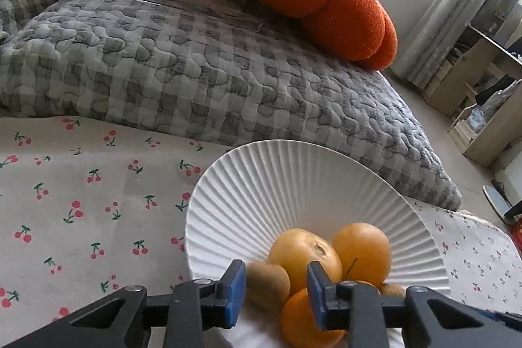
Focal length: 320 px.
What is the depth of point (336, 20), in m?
0.338
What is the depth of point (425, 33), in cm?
182.5
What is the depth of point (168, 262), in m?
0.200
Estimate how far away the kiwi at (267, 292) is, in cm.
18.3
